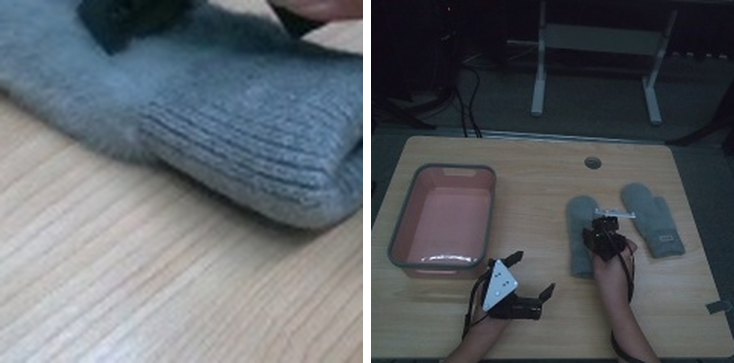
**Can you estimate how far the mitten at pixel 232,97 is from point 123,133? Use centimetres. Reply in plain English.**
The distance is about 3.8 centimeters.

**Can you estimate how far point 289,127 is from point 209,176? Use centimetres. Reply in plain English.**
The distance is about 2.7 centimeters.

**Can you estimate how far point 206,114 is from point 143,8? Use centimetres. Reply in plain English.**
The distance is about 4.5 centimeters.

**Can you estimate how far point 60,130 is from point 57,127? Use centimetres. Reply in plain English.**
The distance is about 0.2 centimeters.

